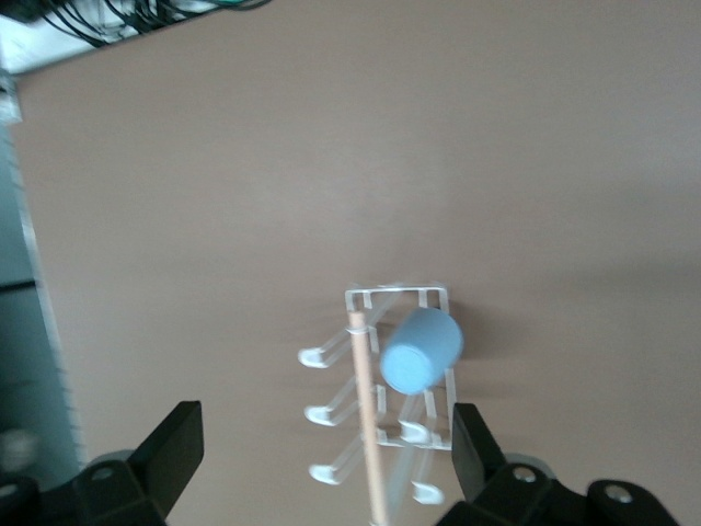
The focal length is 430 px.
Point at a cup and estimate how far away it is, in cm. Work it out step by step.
Position in the image: (422, 351)
Edge pixels: (394, 330), (446, 371)
Span in pixels = √((446 − 394)² + (371 − 330)²) = 66 px
Actual span ≈ 6.6 cm
Depth = focal length × actual span ÷ span in pixels = 430 × 6.6 ÷ 66 = 43.0 cm
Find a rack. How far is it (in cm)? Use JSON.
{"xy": [397, 294], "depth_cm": 57.9}
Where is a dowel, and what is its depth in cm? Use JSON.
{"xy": [367, 439], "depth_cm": 43.1}
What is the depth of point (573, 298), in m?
0.510
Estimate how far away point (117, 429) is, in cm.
79.9
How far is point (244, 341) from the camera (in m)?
0.673
